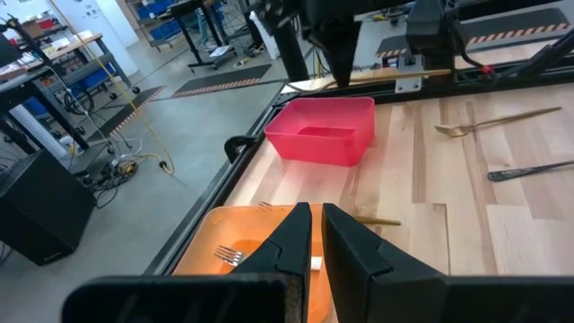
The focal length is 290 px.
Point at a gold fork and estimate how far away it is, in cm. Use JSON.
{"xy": [455, 131], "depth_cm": 48.5}
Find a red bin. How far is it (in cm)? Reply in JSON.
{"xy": [339, 119], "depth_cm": 58.6}
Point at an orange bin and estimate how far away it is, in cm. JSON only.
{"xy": [236, 227], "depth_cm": 43.4}
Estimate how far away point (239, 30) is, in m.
4.815
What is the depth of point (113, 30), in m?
4.909
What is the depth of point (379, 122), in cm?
57.4
